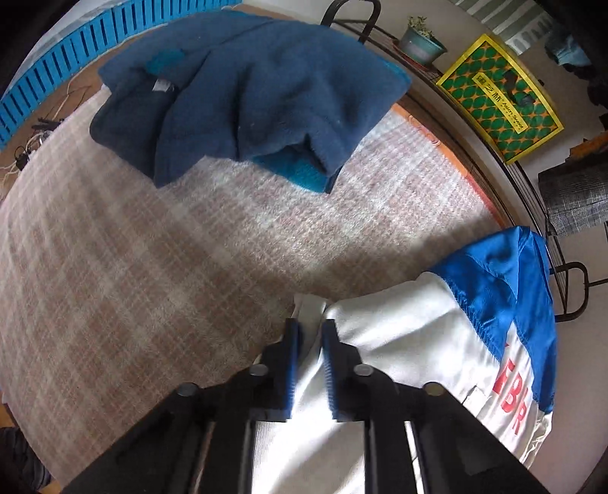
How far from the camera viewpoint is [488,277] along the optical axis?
0.562ft

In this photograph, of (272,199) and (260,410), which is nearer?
(260,410)

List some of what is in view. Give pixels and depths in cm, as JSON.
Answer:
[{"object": "jacket", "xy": [399, 342], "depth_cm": 14.1}]

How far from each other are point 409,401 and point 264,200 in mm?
148

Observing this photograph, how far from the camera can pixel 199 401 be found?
0.06m

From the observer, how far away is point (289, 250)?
0.16m

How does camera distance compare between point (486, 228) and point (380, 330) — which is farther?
point (486, 228)

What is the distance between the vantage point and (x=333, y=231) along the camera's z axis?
166 millimetres

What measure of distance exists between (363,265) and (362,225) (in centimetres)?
3.0

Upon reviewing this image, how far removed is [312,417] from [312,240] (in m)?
0.12

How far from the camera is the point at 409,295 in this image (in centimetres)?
14.8

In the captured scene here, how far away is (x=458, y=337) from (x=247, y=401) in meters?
0.17

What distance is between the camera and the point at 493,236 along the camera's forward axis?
0.19m

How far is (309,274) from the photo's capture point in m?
0.16

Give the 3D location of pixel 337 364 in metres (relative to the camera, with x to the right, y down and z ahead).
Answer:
(0.012, 0.039, 0.082)

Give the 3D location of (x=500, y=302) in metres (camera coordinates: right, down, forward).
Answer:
(0.184, 0.039, 0.161)

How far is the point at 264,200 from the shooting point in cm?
16.0

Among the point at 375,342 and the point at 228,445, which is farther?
the point at 375,342
